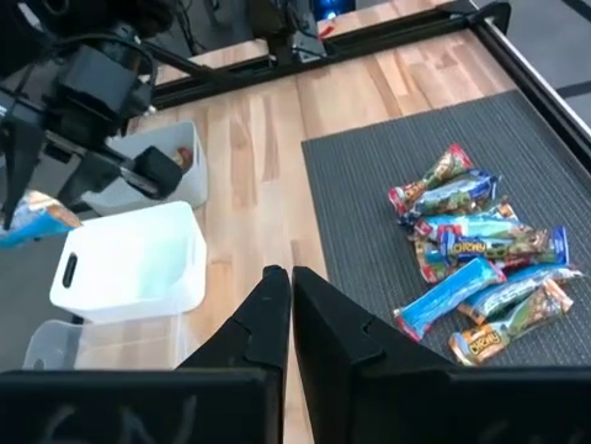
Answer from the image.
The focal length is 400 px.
What is the depth value of the spot at pixel (411, 326)? Give it in cm. Reply in plain English.
=> The scene depth at the spot at pixel (411, 326) is 46.5 cm.
Give the depth of the spot at pixel (78, 304) relative to the camera. Give it in cm. Reply in plain English.
=> From the lens, the spot at pixel (78, 304) is about 52.9 cm away.
How far back from the spot at pixel (394, 54) is the spot at pixel (527, 28) along the optical axis? Give it in cm. Reply in plain English.
=> From the camera, the spot at pixel (527, 28) is more distant than the spot at pixel (394, 54) by 135.6 cm.
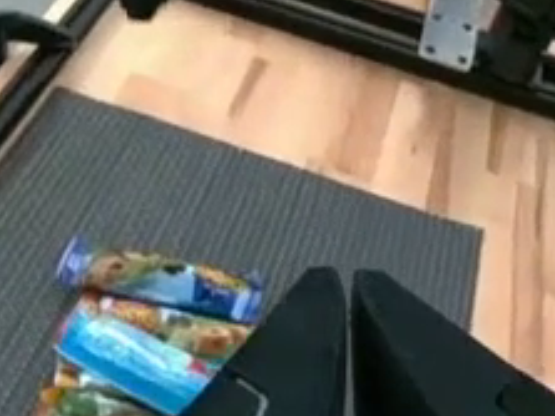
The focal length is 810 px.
What is the depth value of the spot at pixel (155, 412)? Give it in cm. Reply in plain English.
=> The scene depth at the spot at pixel (155, 412) is 46.0 cm.
Give the depth of the spot at pixel (364, 285) relative to the camera. Give it in cm. Reply in plain English.
=> From the lens, the spot at pixel (364, 285) is about 10.0 cm away.
